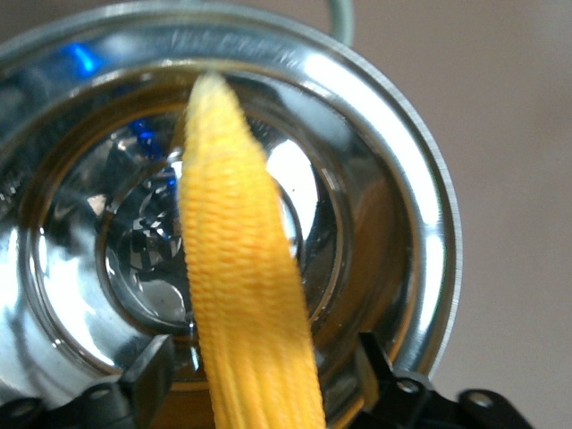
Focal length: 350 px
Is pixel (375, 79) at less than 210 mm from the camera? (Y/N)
Y
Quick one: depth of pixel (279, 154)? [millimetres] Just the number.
225
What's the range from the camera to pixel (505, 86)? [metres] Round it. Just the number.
0.33
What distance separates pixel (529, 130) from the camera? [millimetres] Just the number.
352
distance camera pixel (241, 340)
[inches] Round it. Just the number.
6
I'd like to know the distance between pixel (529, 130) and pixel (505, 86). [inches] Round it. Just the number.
2
